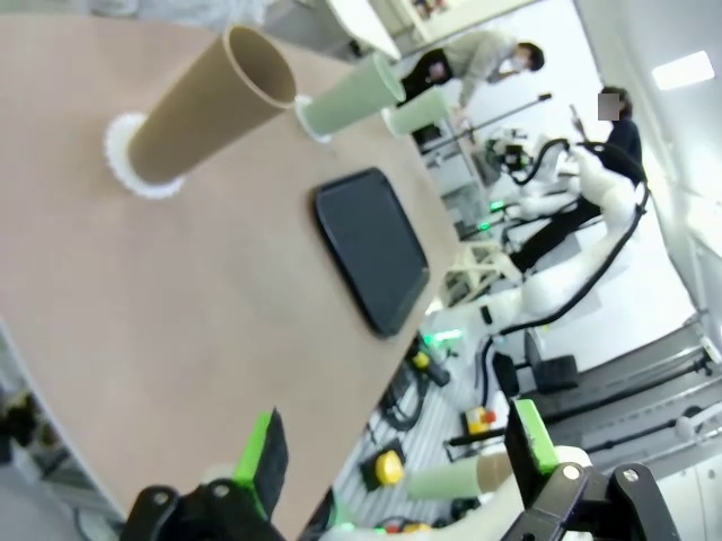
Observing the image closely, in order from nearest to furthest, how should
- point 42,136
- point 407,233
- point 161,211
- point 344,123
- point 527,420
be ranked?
1. point 527,420
2. point 42,136
3. point 161,211
4. point 344,123
5. point 407,233

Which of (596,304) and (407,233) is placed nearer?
(407,233)

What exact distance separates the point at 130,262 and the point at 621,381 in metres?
4.059

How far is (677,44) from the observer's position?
5.965ft

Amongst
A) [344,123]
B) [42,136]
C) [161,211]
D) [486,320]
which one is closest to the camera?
[42,136]

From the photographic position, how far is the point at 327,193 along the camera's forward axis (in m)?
0.636

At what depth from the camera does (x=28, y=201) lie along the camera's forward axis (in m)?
0.238

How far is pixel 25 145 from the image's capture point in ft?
0.790

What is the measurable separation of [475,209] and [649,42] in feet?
6.419

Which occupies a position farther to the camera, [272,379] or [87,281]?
[272,379]

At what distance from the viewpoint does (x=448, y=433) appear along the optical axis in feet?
3.536

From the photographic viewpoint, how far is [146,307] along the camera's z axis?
313 millimetres

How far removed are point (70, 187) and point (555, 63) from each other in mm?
3578

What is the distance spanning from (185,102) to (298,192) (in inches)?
11.61

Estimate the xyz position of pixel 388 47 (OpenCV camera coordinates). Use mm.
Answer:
(105, -956, 1527)

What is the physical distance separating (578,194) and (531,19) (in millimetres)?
1703

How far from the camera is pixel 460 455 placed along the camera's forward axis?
109.3cm

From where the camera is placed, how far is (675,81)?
2.076 meters

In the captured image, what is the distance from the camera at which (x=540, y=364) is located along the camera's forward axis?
3.094m

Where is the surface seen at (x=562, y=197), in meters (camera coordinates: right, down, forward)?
(1.185, -0.478, 2.231)

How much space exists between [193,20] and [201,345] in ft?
2.132

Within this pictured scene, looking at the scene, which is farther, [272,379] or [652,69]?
[652,69]

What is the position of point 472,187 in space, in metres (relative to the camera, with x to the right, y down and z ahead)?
(0.759, -0.631, 2.766)
